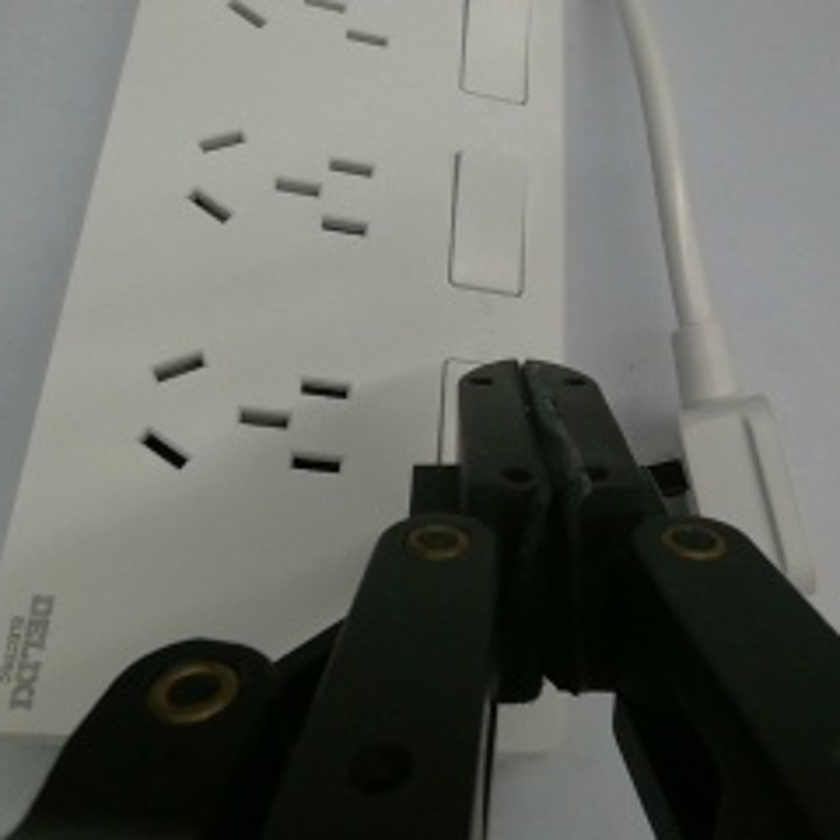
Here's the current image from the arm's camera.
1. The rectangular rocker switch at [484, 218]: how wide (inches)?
0.5 in.
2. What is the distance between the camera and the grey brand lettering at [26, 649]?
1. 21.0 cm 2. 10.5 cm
2
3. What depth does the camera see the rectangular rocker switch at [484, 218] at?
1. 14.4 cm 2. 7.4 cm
1
